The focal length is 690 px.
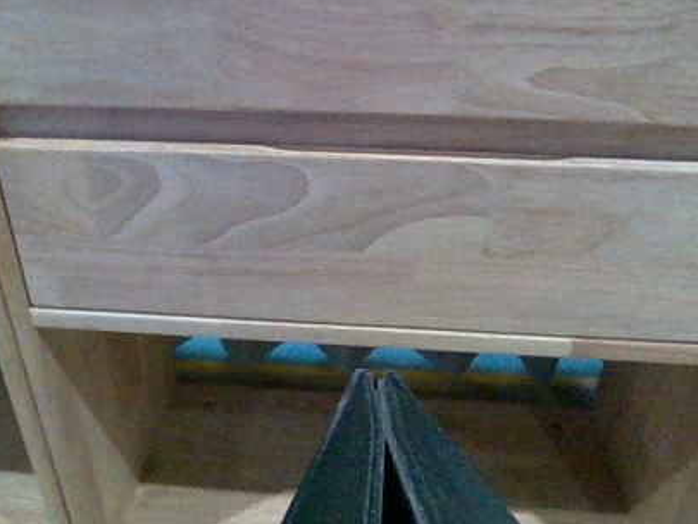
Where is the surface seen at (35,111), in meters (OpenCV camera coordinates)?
(-0.194, -0.094, 0.412)

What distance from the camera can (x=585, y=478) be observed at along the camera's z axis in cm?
80.3

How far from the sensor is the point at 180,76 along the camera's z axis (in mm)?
388

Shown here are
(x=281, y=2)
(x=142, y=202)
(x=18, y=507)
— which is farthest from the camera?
(x=18, y=507)

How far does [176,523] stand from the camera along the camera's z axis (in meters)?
0.741

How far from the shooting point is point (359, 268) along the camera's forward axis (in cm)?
45.6

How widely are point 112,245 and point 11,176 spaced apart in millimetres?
78

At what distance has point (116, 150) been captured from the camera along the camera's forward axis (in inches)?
16.39

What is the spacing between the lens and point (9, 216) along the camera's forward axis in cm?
44.8

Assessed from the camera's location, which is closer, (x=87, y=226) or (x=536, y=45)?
(x=536, y=45)

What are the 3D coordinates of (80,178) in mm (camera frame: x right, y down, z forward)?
(-172, -53, 428)

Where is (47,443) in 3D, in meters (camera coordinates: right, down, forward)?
(-0.258, 0.156, 0.577)

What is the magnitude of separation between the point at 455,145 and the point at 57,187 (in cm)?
25.3

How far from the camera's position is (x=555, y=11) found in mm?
359

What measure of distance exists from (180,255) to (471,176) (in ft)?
0.648

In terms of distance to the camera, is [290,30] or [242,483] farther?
[242,483]

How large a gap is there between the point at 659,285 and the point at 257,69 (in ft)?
0.949

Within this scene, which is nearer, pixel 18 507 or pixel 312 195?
pixel 312 195

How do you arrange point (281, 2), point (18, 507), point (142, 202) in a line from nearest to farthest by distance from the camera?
point (281, 2) < point (142, 202) < point (18, 507)

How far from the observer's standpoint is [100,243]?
0.456 meters

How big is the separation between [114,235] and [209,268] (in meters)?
0.067

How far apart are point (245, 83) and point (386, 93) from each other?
81 mm

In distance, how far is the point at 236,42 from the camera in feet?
1.230
